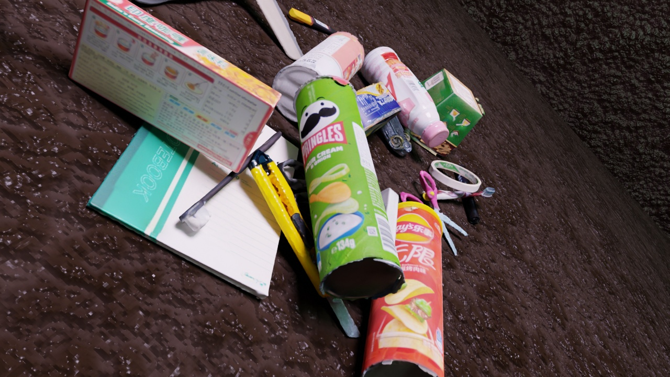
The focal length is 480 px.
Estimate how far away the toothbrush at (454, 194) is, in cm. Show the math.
Opposite edges: (422, 196), (495, 192)
Actual size across the line of sight ≈ 11.8 cm
Apparent size = √((495 - 422)² + (196 - 192)²) = 73 px
Distance = focal length · actual size / apparent size = 480 · 11.8 / 73 = 77.6 cm
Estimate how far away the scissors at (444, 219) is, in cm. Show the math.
Opposite edges: (399, 195), (457, 254)
Actual size across the line of sight ≈ 11.7 cm
Apparent size = √((457 - 399)² + (254 - 195)²) = 83 px
Distance = focal length · actual size / apparent size = 480 · 11.7 / 83 = 67.7 cm
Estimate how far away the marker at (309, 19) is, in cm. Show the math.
Opposite edges: (288, 12), (334, 33)
Actual size across the line of sight ≈ 8.6 cm
Apparent size = √((334 - 288)² + (33 - 12)²) = 51 px
Distance = focal length · actual size / apparent size = 480 · 8.6 / 51 = 80.9 cm
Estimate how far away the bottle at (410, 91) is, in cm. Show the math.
Opposite edges: (370, 51), (443, 142)
Actual size across the line of sight ≈ 19.2 cm
Apparent size = √((443 - 370)² + (142 - 51)²) = 117 px
Distance = focal length · actual size / apparent size = 480 · 19.2 / 117 = 78.8 cm
